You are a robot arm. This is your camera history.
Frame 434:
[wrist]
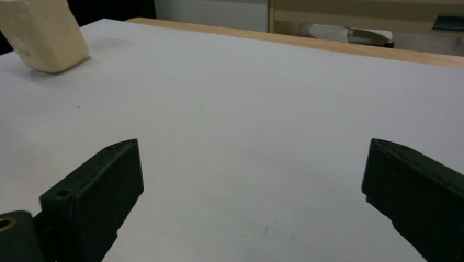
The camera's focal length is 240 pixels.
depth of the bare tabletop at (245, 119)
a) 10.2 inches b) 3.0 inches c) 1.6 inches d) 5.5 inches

a

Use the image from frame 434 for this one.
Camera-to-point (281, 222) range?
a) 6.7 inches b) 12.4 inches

a

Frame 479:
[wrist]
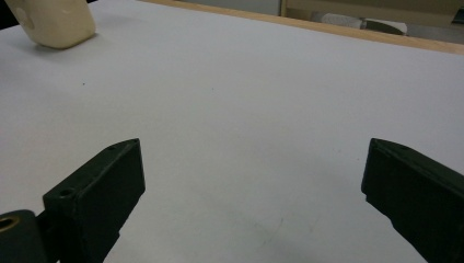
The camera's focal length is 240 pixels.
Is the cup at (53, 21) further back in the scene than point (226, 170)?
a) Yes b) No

a

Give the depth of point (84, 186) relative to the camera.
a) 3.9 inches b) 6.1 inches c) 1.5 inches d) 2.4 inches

d

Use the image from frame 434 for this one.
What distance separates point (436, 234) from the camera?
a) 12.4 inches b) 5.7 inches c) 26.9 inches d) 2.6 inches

d

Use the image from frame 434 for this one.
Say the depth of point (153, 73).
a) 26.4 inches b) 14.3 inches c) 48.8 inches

b

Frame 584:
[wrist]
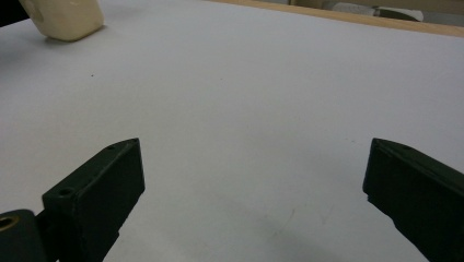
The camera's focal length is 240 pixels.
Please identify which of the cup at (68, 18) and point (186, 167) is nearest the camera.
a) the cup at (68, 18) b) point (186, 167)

b

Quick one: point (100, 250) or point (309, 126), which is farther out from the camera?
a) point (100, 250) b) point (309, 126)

b

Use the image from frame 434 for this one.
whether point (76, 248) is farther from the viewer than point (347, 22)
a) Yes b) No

b

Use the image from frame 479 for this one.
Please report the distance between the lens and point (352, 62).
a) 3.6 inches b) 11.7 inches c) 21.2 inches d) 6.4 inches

b

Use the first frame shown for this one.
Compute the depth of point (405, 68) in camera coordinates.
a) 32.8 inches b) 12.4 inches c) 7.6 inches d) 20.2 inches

b

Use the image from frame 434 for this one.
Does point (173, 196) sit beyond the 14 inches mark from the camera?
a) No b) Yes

a

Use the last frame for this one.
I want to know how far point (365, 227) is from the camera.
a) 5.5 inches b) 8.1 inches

a

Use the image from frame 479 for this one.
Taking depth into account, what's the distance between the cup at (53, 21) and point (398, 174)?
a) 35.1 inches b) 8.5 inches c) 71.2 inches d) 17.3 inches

d

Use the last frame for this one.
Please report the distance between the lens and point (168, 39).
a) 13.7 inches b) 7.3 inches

a

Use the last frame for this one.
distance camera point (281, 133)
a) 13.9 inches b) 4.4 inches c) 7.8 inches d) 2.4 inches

c

